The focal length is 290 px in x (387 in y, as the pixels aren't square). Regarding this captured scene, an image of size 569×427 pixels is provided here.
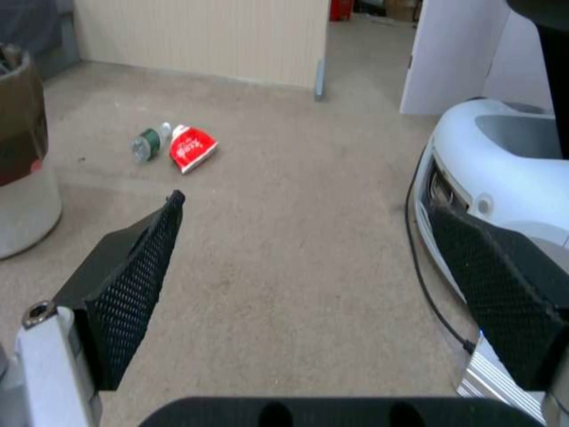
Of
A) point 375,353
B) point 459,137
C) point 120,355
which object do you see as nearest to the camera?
point 120,355

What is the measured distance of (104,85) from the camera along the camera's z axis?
4.206 ft

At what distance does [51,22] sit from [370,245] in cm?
147.1

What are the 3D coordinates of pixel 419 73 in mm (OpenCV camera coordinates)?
(586, -466, 1292)

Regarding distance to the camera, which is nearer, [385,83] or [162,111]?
[162,111]

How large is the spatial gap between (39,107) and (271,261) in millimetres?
522

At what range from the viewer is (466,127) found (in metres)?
0.605

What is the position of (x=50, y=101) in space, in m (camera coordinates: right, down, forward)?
(-0.917, -0.328, 1.121)

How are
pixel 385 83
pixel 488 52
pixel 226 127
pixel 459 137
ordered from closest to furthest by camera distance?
1. pixel 459 137
2. pixel 226 127
3. pixel 488 52
4. pixel 385 83

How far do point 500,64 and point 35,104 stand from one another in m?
1.663

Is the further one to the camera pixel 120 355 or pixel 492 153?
pixel 492 153

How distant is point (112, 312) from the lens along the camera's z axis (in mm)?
75

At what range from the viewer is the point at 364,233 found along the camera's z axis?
0.729 meters

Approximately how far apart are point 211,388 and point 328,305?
0.789 feet

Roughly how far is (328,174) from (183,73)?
97.5cm

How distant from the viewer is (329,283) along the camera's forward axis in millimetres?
608

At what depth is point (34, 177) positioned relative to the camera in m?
0.572

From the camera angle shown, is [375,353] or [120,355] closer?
[120,355]

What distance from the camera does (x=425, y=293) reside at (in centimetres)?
60.9

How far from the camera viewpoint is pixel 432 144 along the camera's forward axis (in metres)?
0.689

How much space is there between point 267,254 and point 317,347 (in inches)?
8.03

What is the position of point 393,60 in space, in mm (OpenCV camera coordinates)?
(783, -846, 2148)

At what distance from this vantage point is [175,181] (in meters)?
0.819
